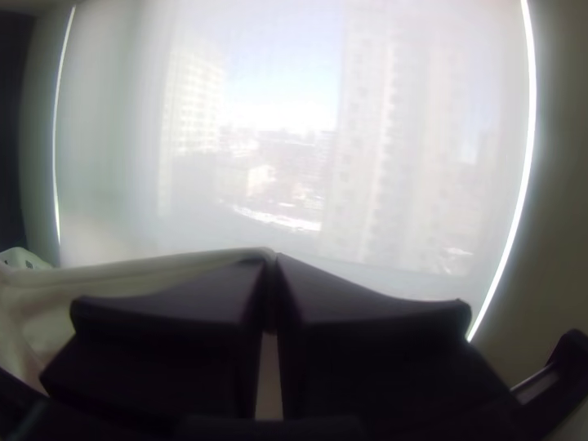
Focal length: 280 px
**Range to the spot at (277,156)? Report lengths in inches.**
30.5 in

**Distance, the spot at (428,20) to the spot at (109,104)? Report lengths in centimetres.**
114.6 cm

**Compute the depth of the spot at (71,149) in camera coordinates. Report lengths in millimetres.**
941 mm

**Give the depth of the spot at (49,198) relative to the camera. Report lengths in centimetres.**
106.4 cm

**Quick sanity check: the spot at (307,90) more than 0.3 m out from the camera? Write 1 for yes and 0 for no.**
1

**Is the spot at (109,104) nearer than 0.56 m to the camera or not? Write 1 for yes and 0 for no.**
0

